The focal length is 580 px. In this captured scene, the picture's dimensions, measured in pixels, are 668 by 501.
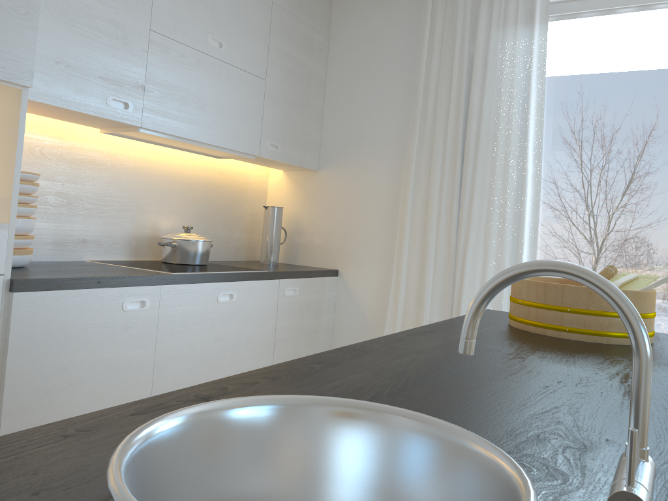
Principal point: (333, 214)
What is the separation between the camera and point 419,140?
3232 millimetres

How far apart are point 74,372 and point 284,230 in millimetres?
1800

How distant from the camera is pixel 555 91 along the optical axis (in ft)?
9.91

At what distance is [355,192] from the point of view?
3.48m

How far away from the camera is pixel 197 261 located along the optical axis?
2907mm

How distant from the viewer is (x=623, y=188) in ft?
9.27

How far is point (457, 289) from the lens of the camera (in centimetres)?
300

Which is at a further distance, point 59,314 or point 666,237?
point 666,237

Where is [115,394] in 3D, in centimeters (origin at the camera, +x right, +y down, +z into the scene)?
(-81, 67, 214)

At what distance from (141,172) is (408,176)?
56.1 inches

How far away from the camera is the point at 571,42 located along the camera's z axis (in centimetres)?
300

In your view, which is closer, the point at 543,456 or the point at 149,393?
the point at 543,456

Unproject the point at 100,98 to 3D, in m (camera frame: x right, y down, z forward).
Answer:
(-0.91, -0.45, 2.25)

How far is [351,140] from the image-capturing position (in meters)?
3.52

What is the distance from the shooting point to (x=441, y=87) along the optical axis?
3.18 meters

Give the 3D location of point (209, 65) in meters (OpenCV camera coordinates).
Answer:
(-0.59, -0.71, 2.75)

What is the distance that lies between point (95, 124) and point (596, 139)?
2374mm

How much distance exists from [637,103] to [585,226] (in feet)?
2.12

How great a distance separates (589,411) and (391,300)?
2425 mm

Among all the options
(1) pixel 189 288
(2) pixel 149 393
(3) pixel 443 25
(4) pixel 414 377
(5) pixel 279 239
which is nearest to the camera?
(4) pixel 414 377

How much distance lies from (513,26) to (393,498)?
2772 mm

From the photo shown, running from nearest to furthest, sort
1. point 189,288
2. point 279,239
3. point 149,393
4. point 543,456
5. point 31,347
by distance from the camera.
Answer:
point 543,456, point 31,347, point 149,393, point 189,288, point 279,239
